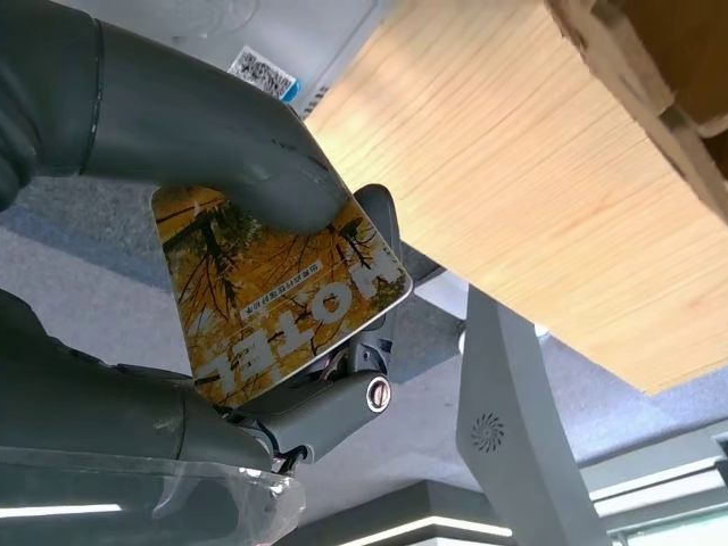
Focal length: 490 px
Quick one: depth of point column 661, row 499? Approx. 3.63 m.
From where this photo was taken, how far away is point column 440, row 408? Approx. 2.43 m.
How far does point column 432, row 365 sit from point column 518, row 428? Approx. 0.90 m.
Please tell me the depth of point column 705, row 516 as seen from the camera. Approx. 3.41 m.
